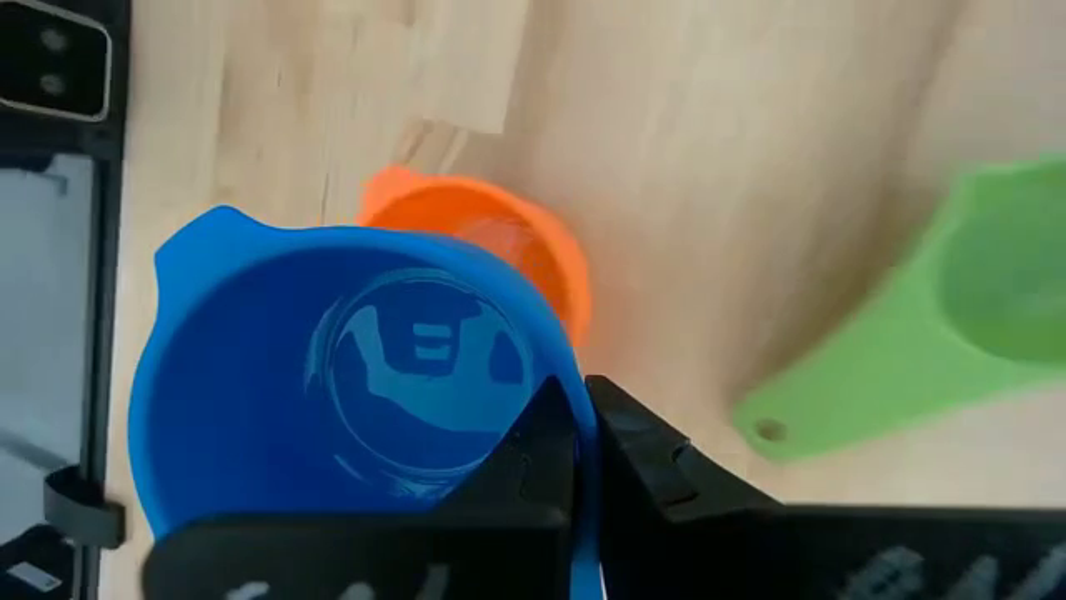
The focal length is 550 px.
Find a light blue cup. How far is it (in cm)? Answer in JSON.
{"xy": [353, 352], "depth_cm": 12.9}
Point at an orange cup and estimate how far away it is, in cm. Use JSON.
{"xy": [450, 205], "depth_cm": 18.7}
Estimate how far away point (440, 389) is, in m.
0.130
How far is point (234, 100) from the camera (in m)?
0.246
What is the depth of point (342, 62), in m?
0.228
